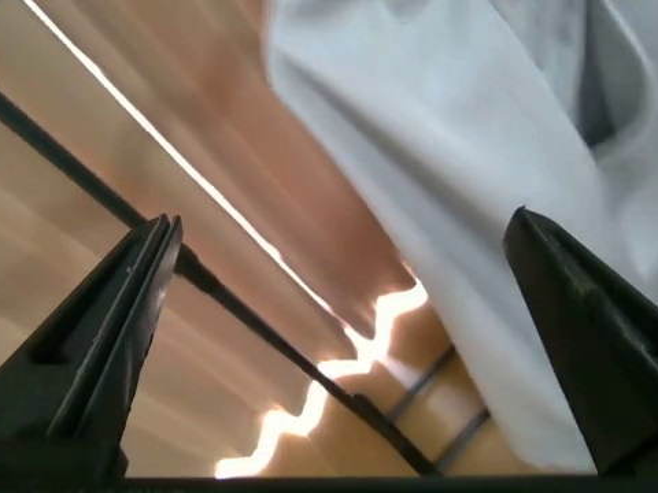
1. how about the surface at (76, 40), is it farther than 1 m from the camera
Nope
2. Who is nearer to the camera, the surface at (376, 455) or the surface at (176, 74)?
The surface at (176, 74)
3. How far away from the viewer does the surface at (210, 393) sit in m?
1.011 m
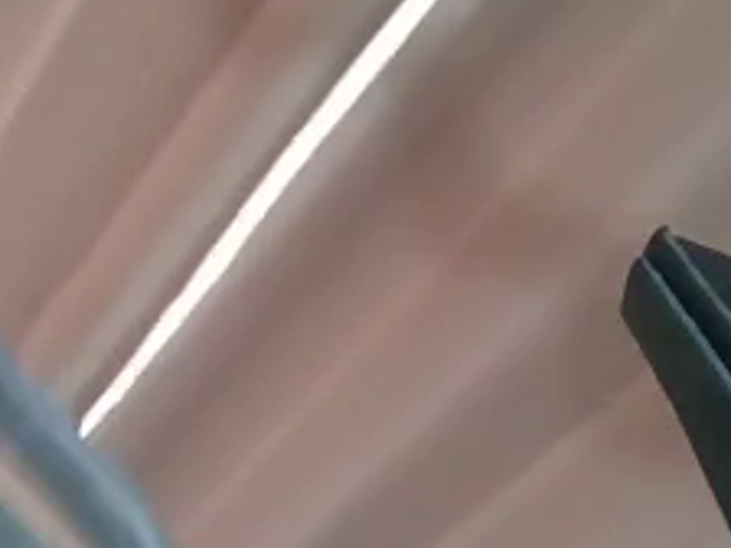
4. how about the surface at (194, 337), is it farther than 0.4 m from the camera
Yep
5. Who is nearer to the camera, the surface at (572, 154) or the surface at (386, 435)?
The surface at (572, 154)
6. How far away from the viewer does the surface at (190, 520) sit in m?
0.910 m
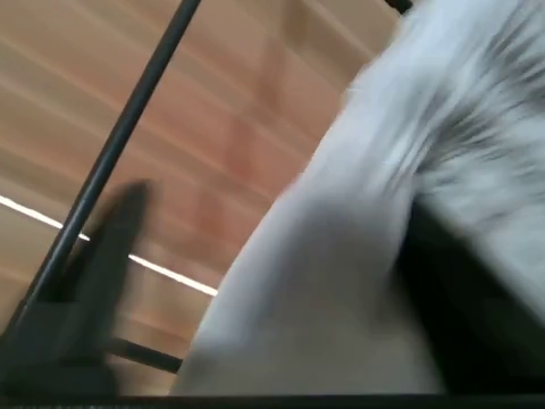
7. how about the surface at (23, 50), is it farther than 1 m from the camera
Nope
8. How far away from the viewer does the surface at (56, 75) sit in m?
0.631 m
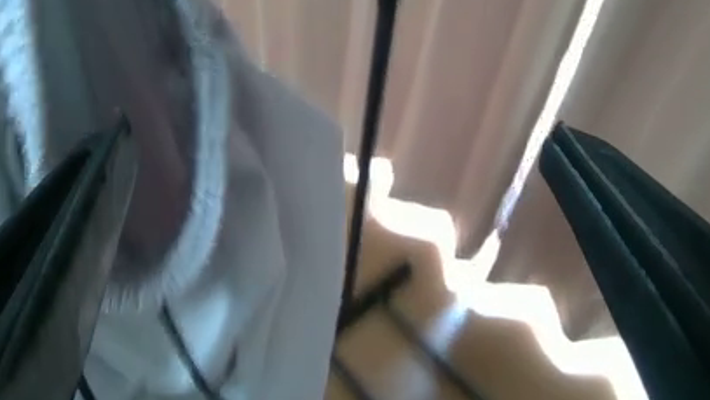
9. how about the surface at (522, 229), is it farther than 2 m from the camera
Nope
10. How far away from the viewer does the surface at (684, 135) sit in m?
0.752 m
